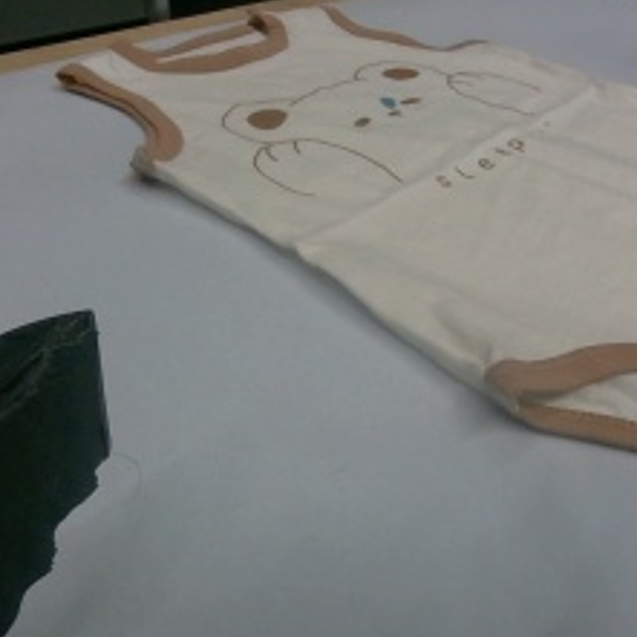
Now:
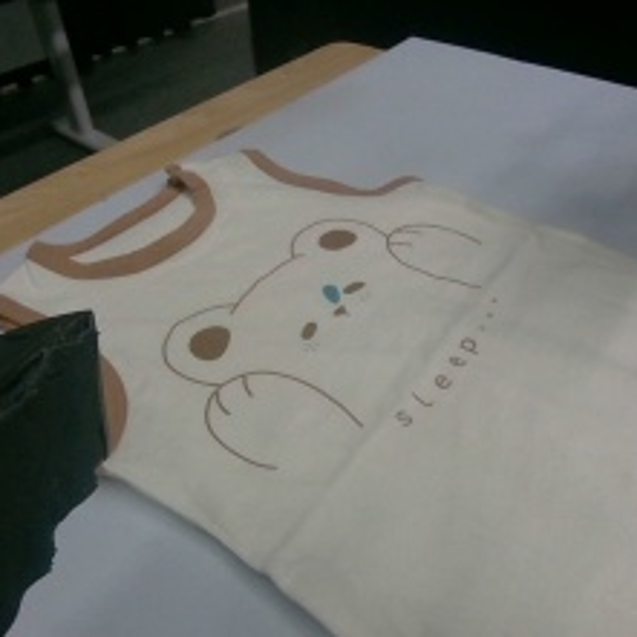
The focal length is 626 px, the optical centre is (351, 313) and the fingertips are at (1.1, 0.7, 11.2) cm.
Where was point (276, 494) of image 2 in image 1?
[311, 207]
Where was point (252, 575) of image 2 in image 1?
[276, 251]
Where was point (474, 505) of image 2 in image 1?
[502, 239]
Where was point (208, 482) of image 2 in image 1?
[248, 193]
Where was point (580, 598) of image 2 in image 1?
[599, 305]
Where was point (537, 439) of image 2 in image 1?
[573, 208]
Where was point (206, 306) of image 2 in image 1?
[268, 98]
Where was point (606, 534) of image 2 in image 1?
[633, 271]
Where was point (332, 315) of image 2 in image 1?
[387, 115]
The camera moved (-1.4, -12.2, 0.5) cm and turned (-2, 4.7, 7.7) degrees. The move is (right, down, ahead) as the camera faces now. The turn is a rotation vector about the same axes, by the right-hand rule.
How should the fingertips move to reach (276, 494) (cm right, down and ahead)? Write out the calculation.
Match in image 1: (311, 207)
Lens distortion: small
Corrected for the turn = (311, 207) rotated by (2, -4.7, -7.7) degrees = (243, 193)
Parallax in y = 193 - 494 = -301 px
Pixels from centre = 193 - 313 = -120 px
Depth = (focal length * move down - pixels from centre * move ahead) / parallax = (626 * (-12.2) - (-120) * 0.5) / (-301) = (-7637.2 - (-60)) / (-301) = -7577.2 / (-301) = 25.2 cm
Right of the camera = (x - centre x) * depth / focal length = (276 - 351) * 25.2 / 626 = -3.0 cm
Down from the camera = (y - centre y) * depth / focal length = (494 - 313) * 25.2 / 626 = 7.3 cm
Offset = (right, down, depth) - fingertips = (-3.0, 7.3, 25.2) - (1.1, 0.7, 11.2) = (-4.1, 6.6, 14.0) cm
Is that point where the fingertips would close? no
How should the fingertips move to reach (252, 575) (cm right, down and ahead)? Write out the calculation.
Match in image 1: (276, 251)
Lens distortion: small
Corrected for the turn = (276, 251) rotated by (2, -4.7, -7.7) degrees = (214, 242)
Parallax in y = 242 - 575 = -333 px
Pixels from centre = 242 - 313 = -71 px
Depth = (focal length * move down - pixels from centre * move ahead) / parallax = (626 * (-12.2) - (-71) * 0.5) / (-333) = (-7637.2 - (-35.5)) / (-333) = -7601.7 / (-333) = 22.8 cm
Right of the camera = (x - centre x) * depth / focal length = (252 - 351) * 22.8 / 626 = -3.6 cm
Down from the camera = (y - centre y) * depth / focal length = (575 - 313) * 22.8 / 626 = 9.5 cm
Offset = (right, down, depth) - fingertips = (-3.6, 9.5, 22.8) - (1.1, 0.7, 11.2) = (-4.7, 8.8, 11.6) cm
Is that point where the fingertips would close? no
